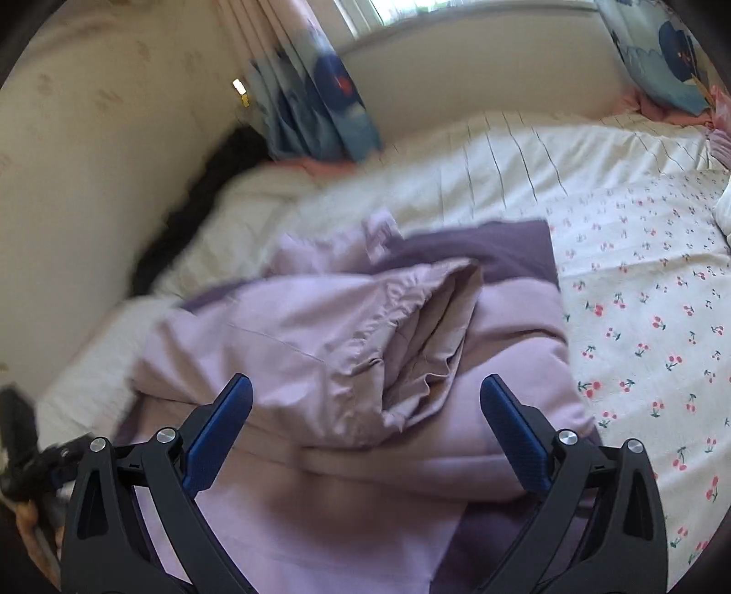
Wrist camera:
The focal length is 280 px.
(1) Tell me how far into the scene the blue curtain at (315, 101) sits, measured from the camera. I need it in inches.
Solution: ~26 inches
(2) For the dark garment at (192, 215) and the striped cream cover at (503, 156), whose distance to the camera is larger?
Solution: The dark garment
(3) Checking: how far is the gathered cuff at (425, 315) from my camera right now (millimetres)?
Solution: ~165 millimetres
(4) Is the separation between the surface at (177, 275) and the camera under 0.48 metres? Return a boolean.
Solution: False
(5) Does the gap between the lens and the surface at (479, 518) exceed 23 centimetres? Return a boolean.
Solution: False
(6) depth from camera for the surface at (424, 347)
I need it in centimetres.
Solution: ~16 centimetres
